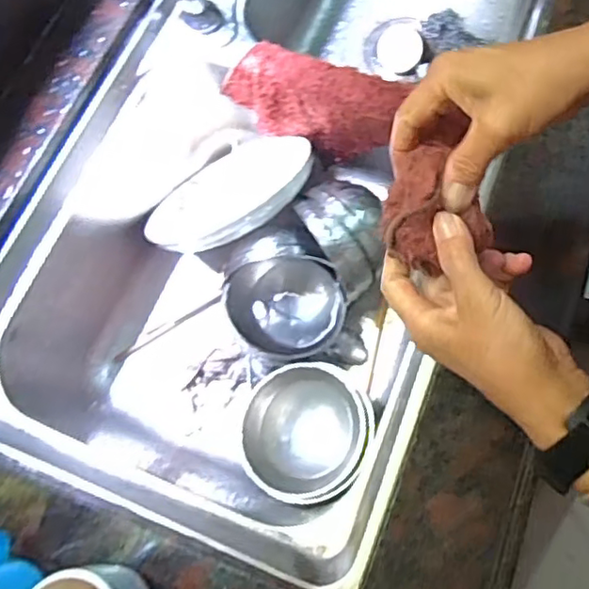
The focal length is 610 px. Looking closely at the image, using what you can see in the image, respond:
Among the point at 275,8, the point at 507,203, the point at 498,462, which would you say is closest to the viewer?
the point at 498,462

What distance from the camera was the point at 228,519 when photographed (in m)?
0.551

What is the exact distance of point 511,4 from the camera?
74.2cm

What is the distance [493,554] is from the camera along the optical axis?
0.462 m

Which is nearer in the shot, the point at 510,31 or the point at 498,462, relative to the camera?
the point at 498,462

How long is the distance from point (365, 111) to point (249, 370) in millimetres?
326

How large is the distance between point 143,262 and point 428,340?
0.518 meters

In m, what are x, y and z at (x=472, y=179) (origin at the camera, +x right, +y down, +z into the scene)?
(0.110, -0.071, 0.359)

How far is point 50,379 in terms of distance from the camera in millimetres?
725

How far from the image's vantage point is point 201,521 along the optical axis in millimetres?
544

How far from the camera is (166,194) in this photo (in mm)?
766

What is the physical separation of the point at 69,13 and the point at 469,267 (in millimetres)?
530

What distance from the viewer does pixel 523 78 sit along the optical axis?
31.8cm

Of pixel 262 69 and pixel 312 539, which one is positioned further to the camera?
pixel 262 69

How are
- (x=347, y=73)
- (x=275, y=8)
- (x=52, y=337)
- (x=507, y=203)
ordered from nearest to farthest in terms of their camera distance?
1. (x=507, y=203)
2. (x=347, y=73)
3. (x=52, y=337)
4. (x=275, y=8)

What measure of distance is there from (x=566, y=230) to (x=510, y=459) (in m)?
0.197

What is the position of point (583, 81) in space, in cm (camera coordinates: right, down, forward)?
(16.4, -12.1, 31.3)

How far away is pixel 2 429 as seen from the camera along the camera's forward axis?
60.6cm

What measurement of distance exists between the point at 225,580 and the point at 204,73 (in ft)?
1.914

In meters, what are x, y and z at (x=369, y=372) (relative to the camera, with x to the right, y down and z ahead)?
(0.090, 0.086, 0.725)

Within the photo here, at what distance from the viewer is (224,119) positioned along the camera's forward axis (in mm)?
798

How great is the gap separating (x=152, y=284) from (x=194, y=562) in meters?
0.390

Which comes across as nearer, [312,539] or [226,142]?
[312,539]
